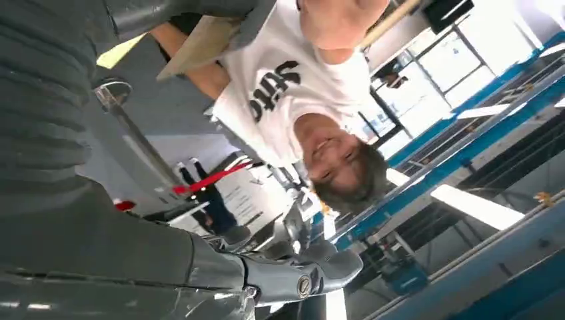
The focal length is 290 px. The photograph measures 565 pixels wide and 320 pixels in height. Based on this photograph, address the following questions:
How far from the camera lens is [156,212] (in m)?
1.290
